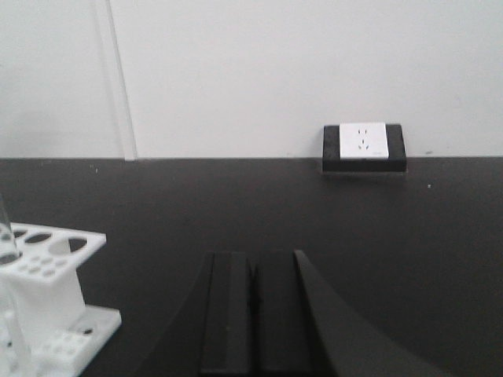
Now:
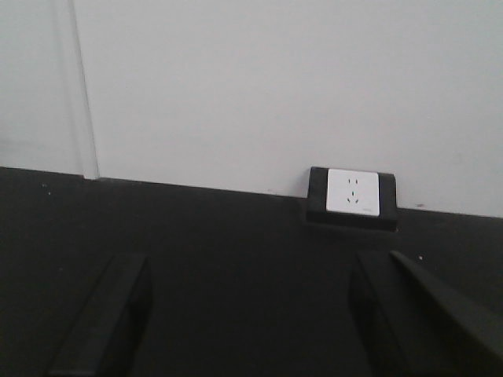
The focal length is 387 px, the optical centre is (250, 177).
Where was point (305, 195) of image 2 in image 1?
[321, 155]
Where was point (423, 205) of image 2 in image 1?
[431, 152]
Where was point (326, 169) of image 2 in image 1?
[337, 125]
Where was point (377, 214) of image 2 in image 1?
[387, 155]
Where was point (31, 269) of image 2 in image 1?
[89, 213]
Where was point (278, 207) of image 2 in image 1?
[297, 165]
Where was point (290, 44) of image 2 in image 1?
[295, 16]
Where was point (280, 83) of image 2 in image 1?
[290, 52]
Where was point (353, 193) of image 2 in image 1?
[363, 141]
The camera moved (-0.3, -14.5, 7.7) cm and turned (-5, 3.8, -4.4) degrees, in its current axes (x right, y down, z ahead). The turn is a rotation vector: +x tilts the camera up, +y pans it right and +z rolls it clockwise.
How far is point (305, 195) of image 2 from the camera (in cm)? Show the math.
Match in image 1: (321, 155)
Lens distortion: small
Corrected for the turn = (321, 155) rotated by (5, -3.8, 4.4) degrees = (298, 126)
Parallax in y = 126 − 195 = -69 px
Pixels from centre = 126 − 177 = -51 px
Depth = (focal length × move down − pixels from centre × move ahead) ÷ parallax = (387 × (-14.5) − (-51) × 7.7) ÷ (-69) = (-5611.5 − (-392.7)) ÷ (-69) = -5218.8 ÷ (-69) = 75.6 cm
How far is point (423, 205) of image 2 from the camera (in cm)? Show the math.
Match in image 1: (431, 152)
Lens distortion: small
Corrected for the turn = (431, 152) rotated by (5, -3.8, 4.4) degrees = (405, 132)
Parallax in y = 132 − 205 = -73 px
Pixels from centre = 132 − 177 = -45 px
Depth = (focal length × move down − pixels from centre × move ahead) ÷ parallax = (387 × (-14.5) − (-45) × 7.7) ÷ (-73) = (-5611.5 − (-346.5)) ÷ (-73) = -5265 ÷ (-73) = 72.1 cm
